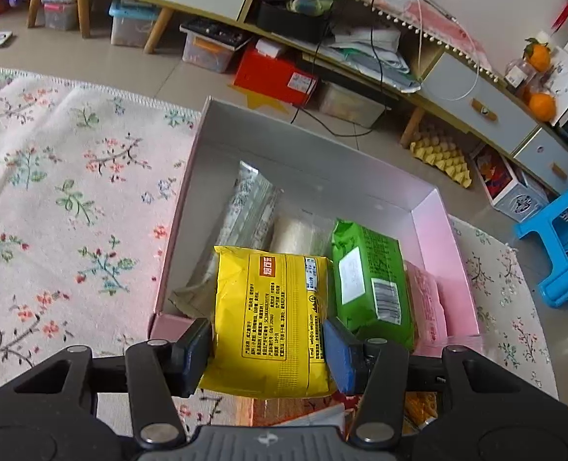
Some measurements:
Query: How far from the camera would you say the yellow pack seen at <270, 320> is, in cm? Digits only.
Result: 14.2
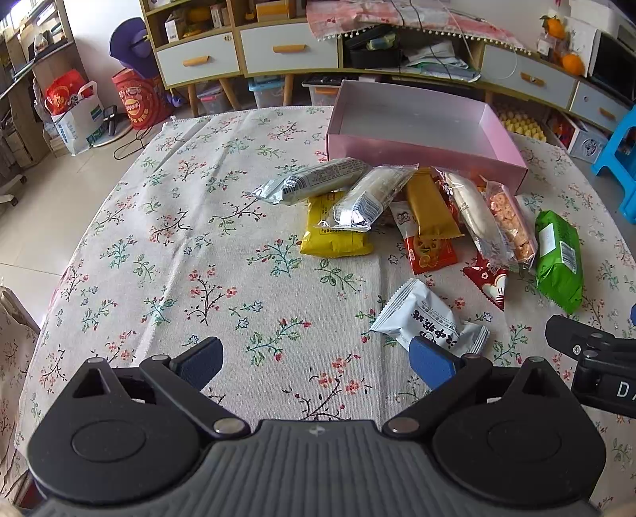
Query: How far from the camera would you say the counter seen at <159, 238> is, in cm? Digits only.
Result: 28.5
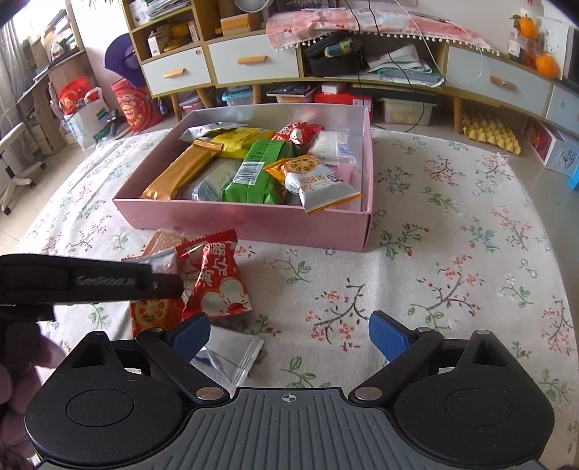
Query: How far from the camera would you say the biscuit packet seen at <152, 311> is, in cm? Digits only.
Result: 17.5
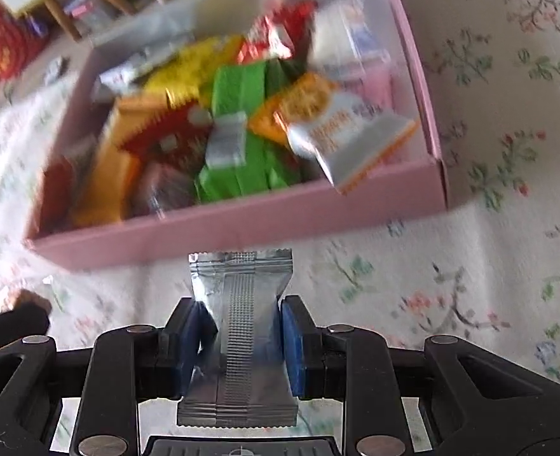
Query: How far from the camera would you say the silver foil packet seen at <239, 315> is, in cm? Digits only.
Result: 12.6
